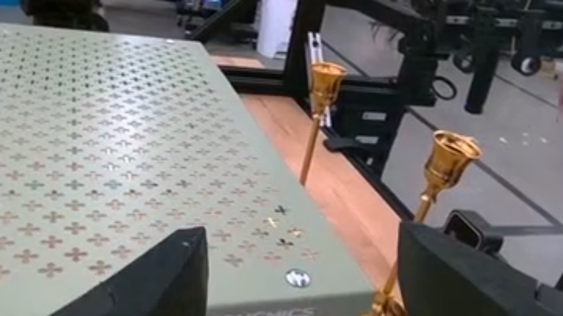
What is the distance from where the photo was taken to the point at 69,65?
31.9 centimetres

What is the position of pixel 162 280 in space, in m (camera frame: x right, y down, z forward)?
(-0.018, 0.019, 0.077)

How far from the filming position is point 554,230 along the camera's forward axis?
2400 millimetres

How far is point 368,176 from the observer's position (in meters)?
0.627

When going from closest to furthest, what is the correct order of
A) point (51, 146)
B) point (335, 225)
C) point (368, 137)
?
point (51, 146), point (335, 225), point (368, 137)

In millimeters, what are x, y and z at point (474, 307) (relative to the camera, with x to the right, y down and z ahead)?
(28, 22, 76)

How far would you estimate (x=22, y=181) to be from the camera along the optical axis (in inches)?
8.12

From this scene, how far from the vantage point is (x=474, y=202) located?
98.47 inches

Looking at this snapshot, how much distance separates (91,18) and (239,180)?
54.7 cm

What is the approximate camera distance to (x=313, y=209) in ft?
0.751

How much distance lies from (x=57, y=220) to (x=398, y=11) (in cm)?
84.2

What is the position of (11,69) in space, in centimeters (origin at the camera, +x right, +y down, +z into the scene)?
(-16.1, -5.2, 29.5)

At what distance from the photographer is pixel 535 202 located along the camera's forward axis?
2648 mm

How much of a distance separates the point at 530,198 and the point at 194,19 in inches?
112.65

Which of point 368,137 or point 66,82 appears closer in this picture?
point 66,82

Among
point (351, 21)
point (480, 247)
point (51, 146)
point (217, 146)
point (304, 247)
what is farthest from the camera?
point (351, 21)

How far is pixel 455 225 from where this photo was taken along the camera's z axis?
47.2 cm

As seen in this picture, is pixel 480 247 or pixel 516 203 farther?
pixel 516 203

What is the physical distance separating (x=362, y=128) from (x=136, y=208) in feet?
2.327

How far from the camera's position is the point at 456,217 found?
1.543ft

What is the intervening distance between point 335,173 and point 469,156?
0.955 feet
